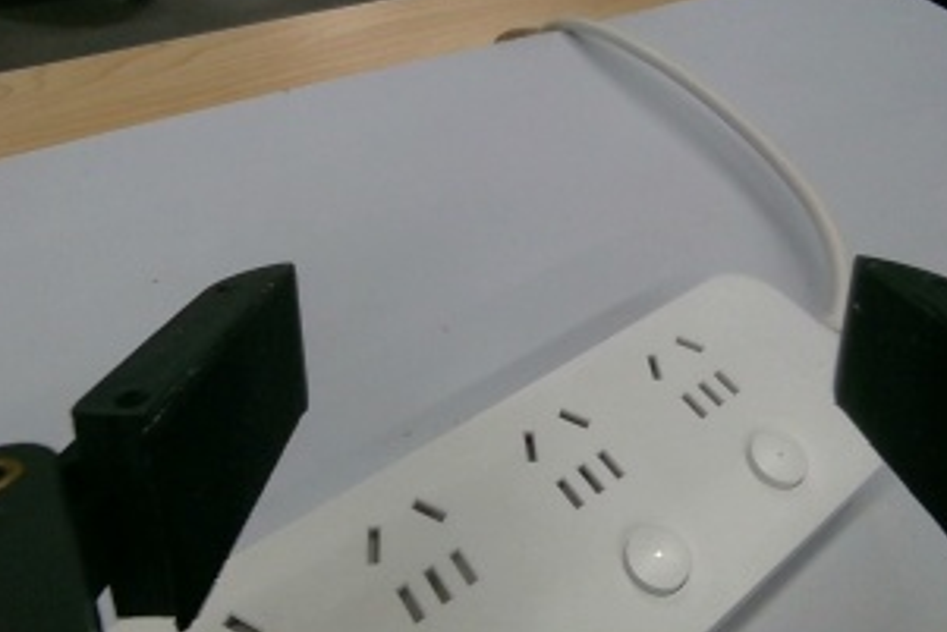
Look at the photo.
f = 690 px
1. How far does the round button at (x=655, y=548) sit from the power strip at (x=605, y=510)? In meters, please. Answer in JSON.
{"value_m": 0.013}
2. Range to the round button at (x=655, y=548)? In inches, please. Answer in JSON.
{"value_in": 5.8}
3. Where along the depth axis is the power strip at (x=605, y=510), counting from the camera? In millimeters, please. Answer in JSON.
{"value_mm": 153}
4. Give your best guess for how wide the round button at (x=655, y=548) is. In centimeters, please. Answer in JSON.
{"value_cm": 1.4}
